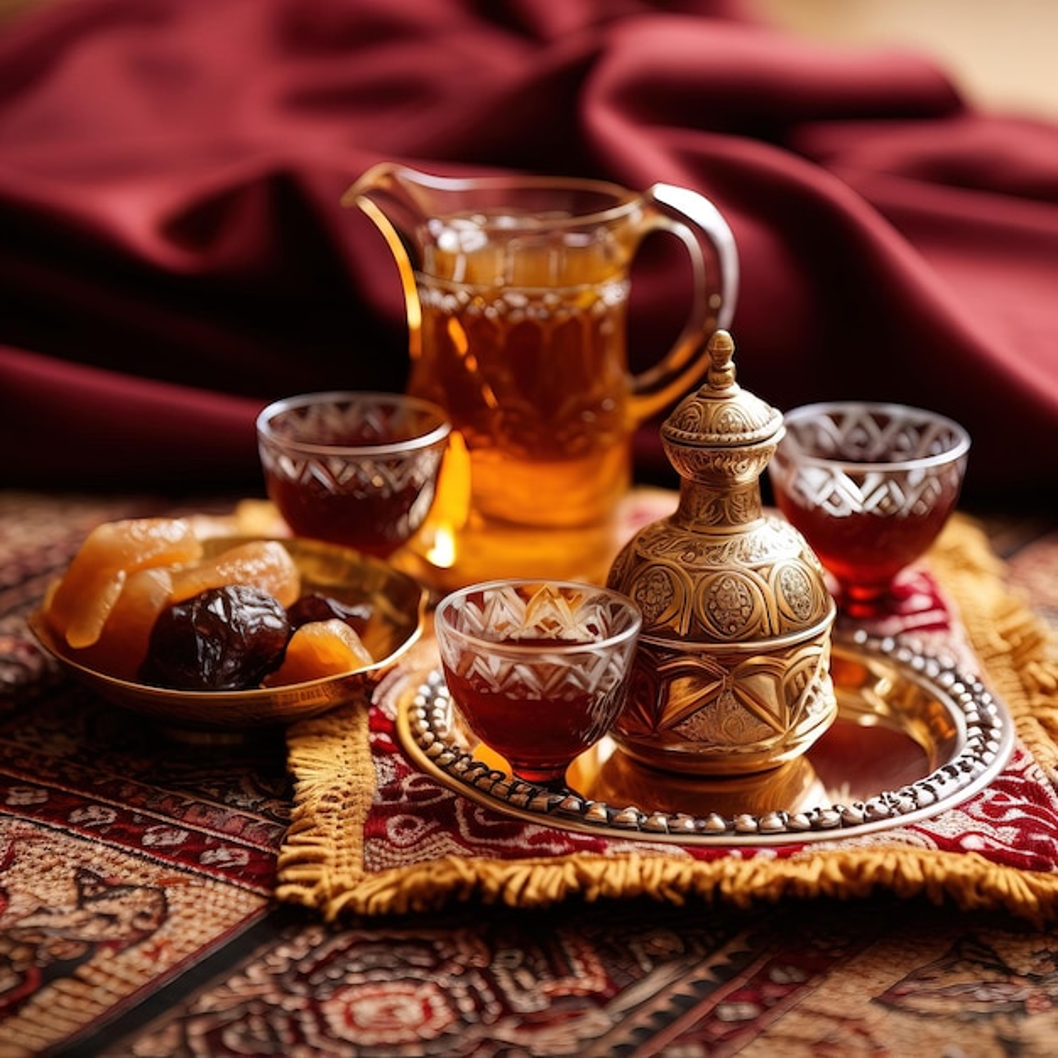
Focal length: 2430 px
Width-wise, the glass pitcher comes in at sixteen centimetres.
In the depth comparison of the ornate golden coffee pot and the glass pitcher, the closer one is the ornate golden coffee pot.
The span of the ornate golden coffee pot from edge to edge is seven centimetres.
